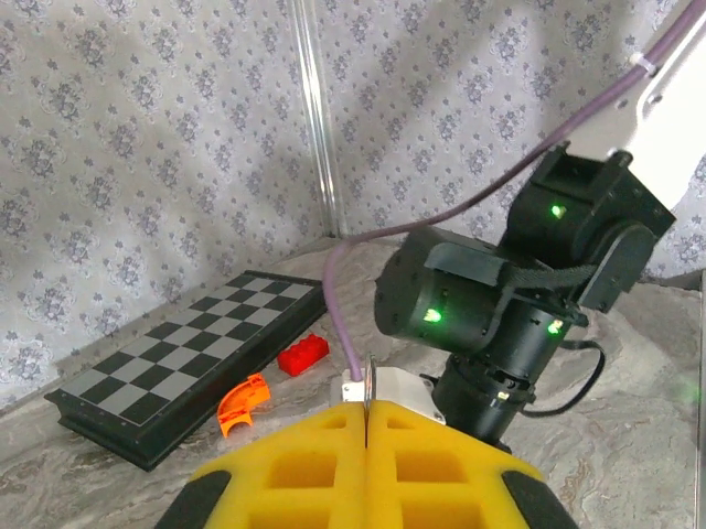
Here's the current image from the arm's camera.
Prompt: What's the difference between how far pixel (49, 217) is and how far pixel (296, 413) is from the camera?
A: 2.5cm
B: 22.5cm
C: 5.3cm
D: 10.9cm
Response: D

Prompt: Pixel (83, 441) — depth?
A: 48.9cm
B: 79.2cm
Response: A

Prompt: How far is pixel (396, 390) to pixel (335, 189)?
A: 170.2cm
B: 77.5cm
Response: B

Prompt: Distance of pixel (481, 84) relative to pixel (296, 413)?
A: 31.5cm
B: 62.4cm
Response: B

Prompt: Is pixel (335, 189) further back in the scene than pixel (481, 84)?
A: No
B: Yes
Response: B

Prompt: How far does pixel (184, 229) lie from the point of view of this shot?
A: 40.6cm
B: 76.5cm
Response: B

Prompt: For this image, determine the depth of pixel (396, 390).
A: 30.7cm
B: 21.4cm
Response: A

